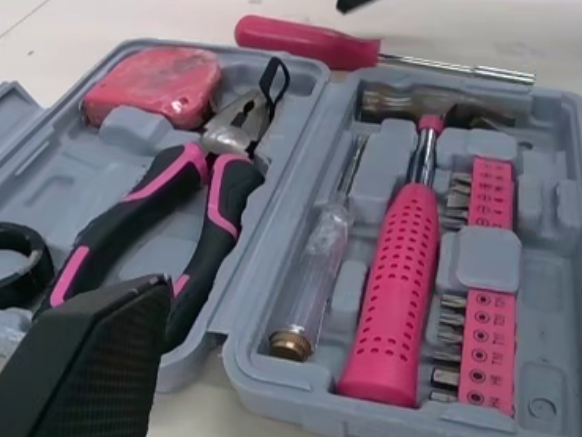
Is the case @ x=289, y=366 more remote from the camera than the surface at x=404, y=265? (Y/N) Answer: N.
The surface at x=40, y=398: more than 1.8 inches from the lens or not? (Y/N) Answer: Y.
Depth-wise, the surface at x=231, y=265 or the surface at x=472, y=62: which comes first? Answer: The surface at x=231, y=265.
depth of the surface at x=412, y=324 Answer: Approx. 7.7 inches.
distance camera the surface at x=0, y=138 Answer: Approx. 10.9 inches.
From the camera, how far is the surface at x=297, y=392? Answer: Approx. 7.0 inches.
